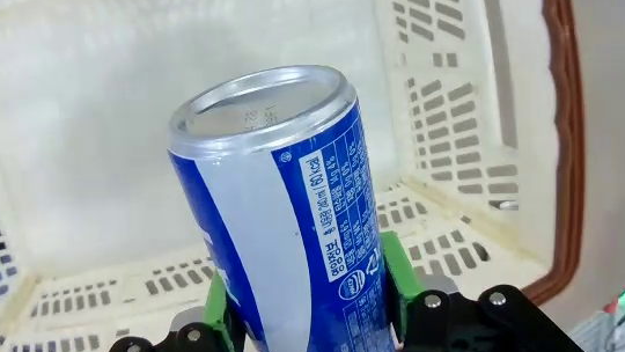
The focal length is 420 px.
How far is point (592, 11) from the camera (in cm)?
42.8
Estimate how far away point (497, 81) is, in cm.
22.4
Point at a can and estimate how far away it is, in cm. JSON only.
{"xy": [269, 158], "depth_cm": 9.0}
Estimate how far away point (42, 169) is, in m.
0.305
